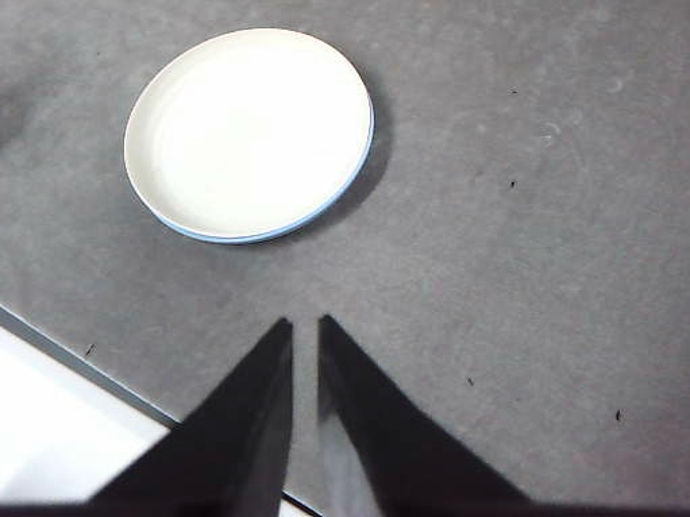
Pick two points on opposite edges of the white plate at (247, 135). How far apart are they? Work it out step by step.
True size ≈ 19.8 cm
Edge pixels: (163, 220), (334, 49)
Size in the image = √((334 - 163)² + (220 - 49)²) = 242 px
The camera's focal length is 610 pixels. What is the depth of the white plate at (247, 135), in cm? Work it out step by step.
Distance from the camera = focal length × true size / size in the image = 610 × 19.8 / 242 = 49.9 cm
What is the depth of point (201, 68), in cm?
56.0
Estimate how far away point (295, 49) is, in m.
0.53
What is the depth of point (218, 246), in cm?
47.1
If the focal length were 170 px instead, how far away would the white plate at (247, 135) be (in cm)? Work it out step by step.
Distance from the camera = focal length × true size / size in the image = 170 × 19.8 / 242 = 13.9 cm
